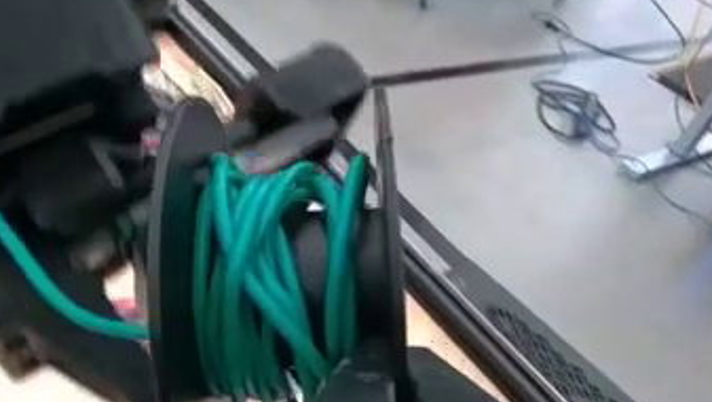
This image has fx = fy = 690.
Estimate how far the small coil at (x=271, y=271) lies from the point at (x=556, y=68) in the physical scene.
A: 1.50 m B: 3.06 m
B
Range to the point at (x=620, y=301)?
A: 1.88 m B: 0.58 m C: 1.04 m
A
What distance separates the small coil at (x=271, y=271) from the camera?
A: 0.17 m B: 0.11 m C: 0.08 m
B
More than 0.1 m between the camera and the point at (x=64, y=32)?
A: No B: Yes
B
